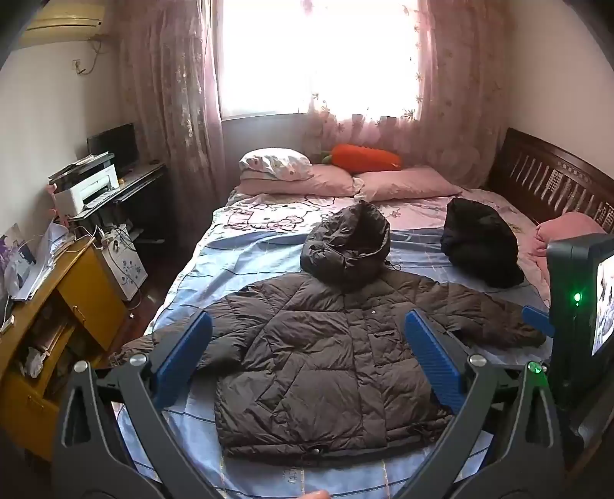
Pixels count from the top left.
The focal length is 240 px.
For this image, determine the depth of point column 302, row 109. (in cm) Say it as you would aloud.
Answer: One hundred thirty-nine centimetres
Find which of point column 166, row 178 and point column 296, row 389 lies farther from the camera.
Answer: Point column 166, row 178
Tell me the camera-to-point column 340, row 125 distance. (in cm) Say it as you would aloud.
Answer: One hundred forty-two centimetres
